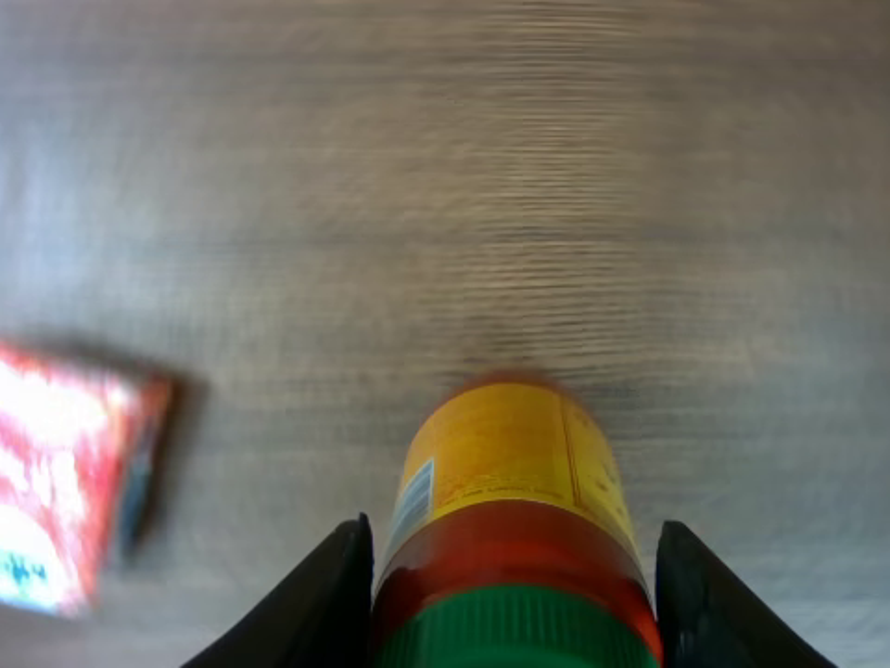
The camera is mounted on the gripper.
Question: To grab the package, do I steer left or right?
Answer: left

Question: Along the approach axis only, how far from the fingertips to the package? (in millimeters) A rough figure will do. Just the number.
Answer: 79

